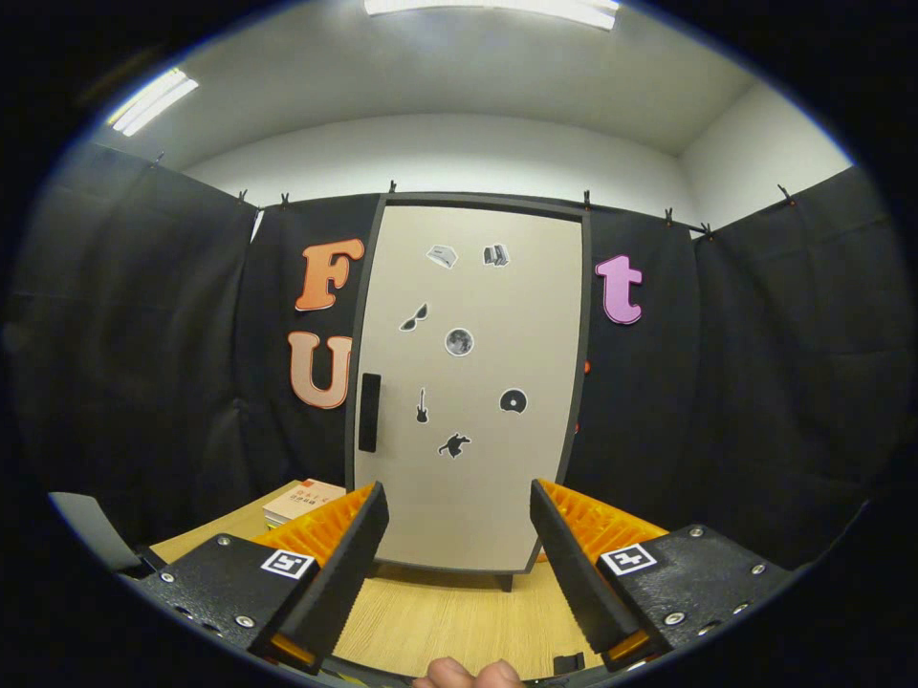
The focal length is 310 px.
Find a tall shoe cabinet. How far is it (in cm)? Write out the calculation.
Position in the image: (471, 383)
Endpoints: (347, 371), (579, 401)
Apparent size = √((579 - 347)² + (401 - 371)²) = 234 px
Actual size ≈ 30.6 cm
Distance = focal length · actual size / apparent size = 310 · 30.6 / 234 = 40.5 cm
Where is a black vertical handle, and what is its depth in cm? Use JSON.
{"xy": [368, 411], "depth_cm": 39.2}
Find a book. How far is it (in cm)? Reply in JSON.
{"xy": [301, 502], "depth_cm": 66.3}
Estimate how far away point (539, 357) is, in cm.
38.2
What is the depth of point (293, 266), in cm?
103.7
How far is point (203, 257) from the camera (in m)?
0.843
